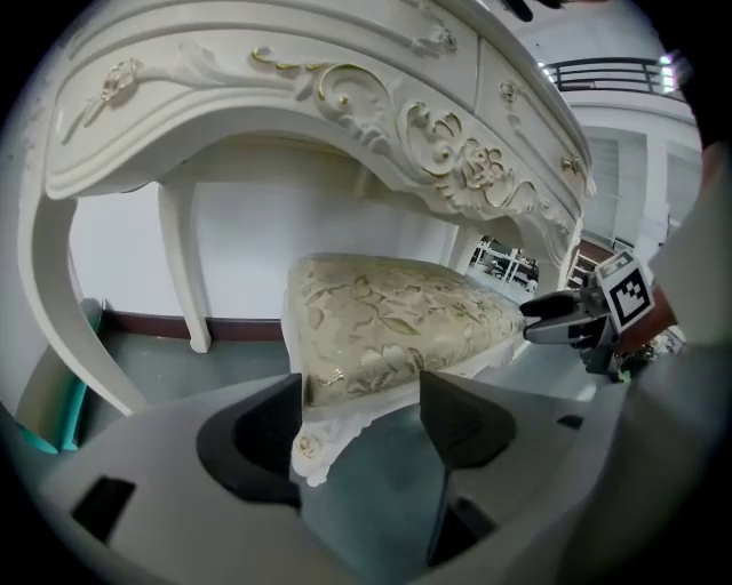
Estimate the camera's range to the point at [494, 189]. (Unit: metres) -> It's 0.122m away.
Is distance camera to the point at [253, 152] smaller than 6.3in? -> No
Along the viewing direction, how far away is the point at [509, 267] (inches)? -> Depth: 151.9in.
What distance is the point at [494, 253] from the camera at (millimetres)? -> The point at [494, 253] sits about 4051mm away.
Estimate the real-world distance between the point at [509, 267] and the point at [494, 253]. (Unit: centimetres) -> Just about 57.8cm.
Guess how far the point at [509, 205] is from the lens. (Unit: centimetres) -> Depth: 13.6cm.
